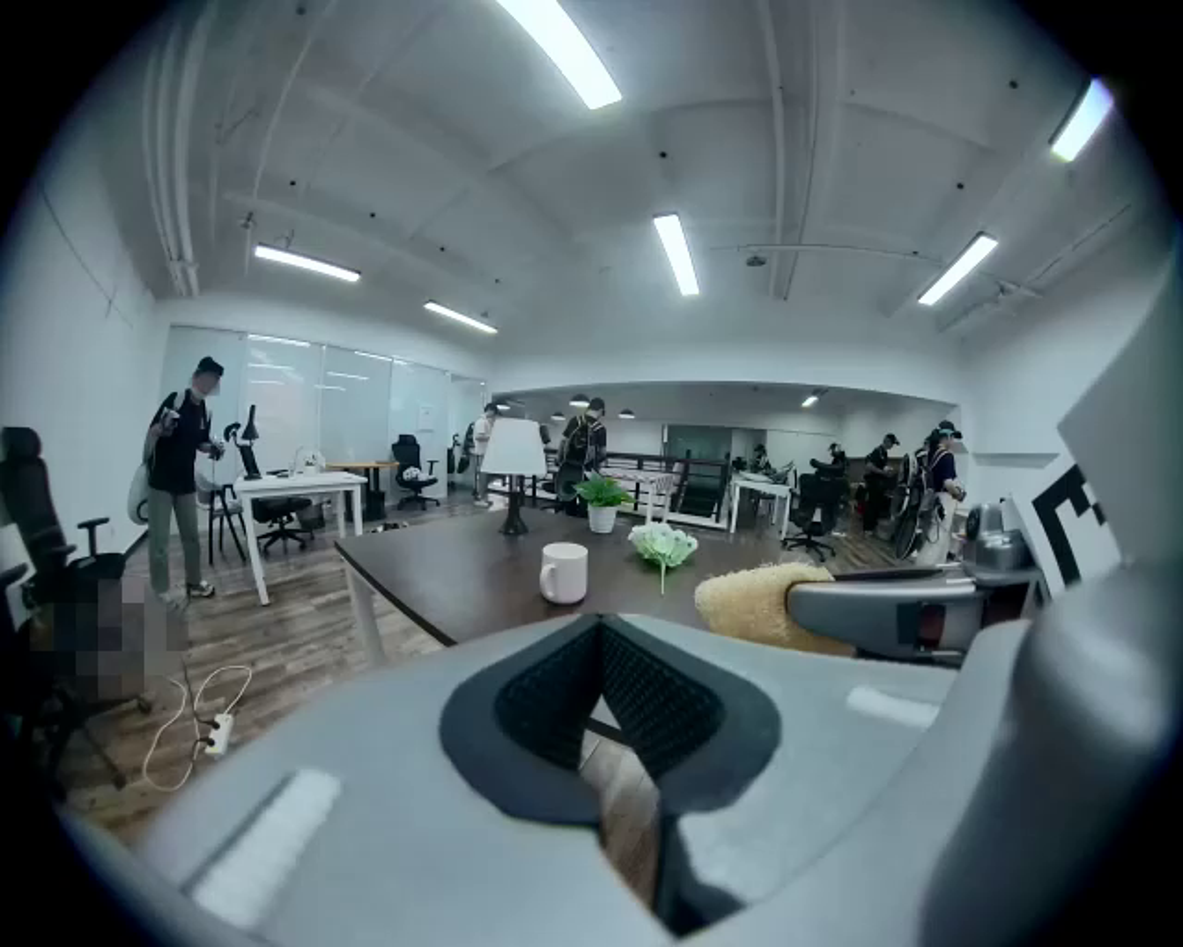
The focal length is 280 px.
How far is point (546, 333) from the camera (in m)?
4.470
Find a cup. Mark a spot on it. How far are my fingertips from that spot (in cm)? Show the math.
Where the fingertips would meet: pixel (613, 606), depth ≈ 11.0 cm
Cup: pixel (561, 574), depth ≈ 46.0 cm
Ahead = object depth - fingertip depth = 46.0 - 11.0 = 35.0 cm
Right of the fingertips ≈ -6.5 cm
Down from the fingertips ≈ 11.2 cm
Total distance = √(ahead² + right² + down²) = √(35.0² + (-6.5)² + 11.2²) = 37.3 cm
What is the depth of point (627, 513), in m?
4.405
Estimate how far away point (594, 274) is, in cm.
344.9
